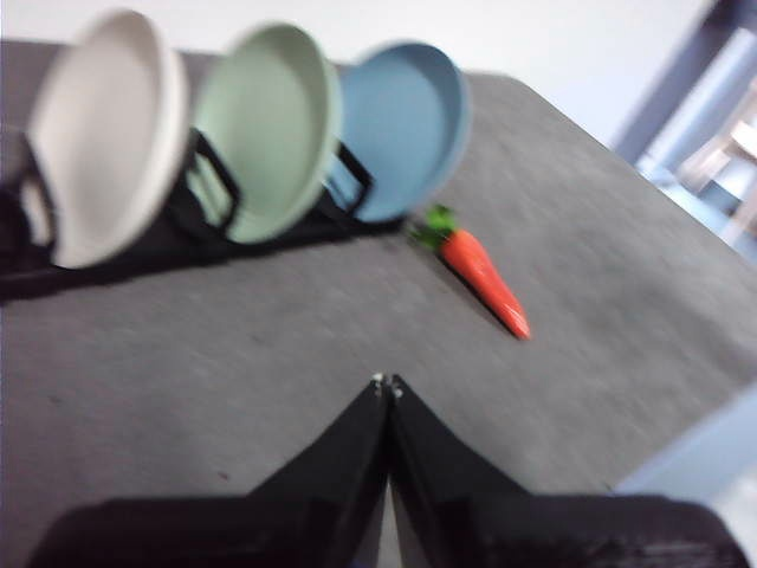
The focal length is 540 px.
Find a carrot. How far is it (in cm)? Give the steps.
Position in the image: (464, 253)
Opposite edges: (427, 217), (524, 314)
Size in pixels = sqrt((524 - 427)^2 + (314 - 217)^2) = 137 px
Actual size ≈ 15.5 cm
Distance from the camera = focal length * actual size / size in pixels = 540 * 15.5 / 137 = 61.1 cm
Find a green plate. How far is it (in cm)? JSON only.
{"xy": [269, 109], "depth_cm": 51.0}
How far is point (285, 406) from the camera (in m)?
0.408
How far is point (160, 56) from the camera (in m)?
0.367
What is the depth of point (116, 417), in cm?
36.3
